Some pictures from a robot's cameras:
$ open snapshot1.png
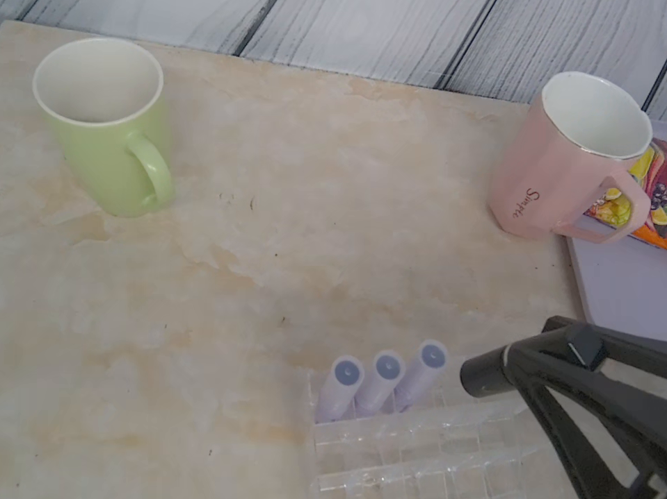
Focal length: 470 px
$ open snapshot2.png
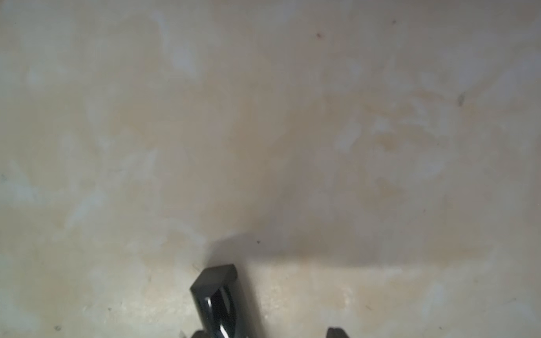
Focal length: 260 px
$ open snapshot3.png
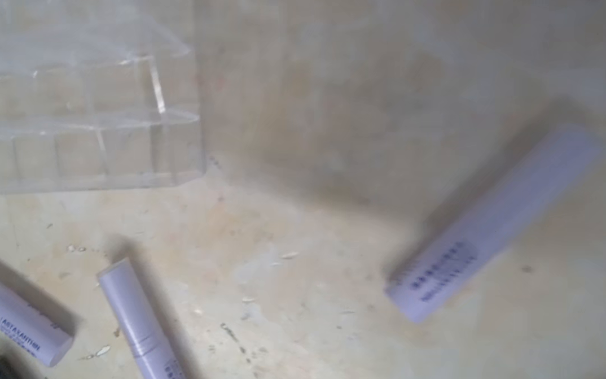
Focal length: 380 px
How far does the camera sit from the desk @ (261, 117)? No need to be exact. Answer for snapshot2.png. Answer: 11 cm
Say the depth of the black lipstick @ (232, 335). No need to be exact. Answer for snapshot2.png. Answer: 10 cm
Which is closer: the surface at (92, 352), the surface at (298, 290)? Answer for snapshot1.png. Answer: the surface at (92, 352)
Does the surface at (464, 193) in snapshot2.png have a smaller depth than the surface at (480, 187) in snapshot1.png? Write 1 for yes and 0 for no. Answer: 1
